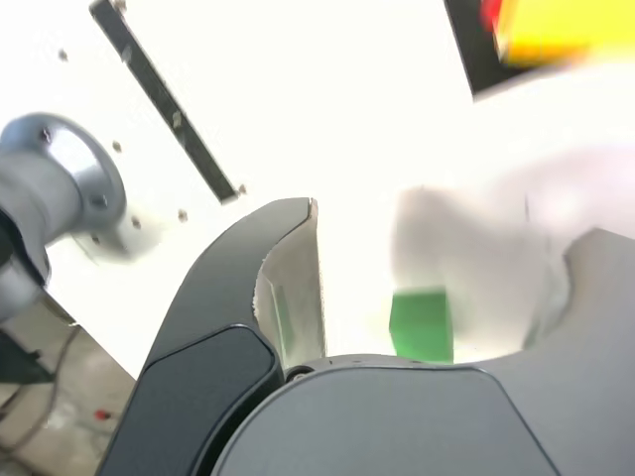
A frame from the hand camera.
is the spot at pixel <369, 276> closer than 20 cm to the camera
no
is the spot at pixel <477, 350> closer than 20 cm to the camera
no
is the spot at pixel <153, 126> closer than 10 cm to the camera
no
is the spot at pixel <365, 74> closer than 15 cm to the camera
no
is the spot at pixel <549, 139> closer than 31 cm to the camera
yes
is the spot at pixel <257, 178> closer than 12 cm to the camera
no
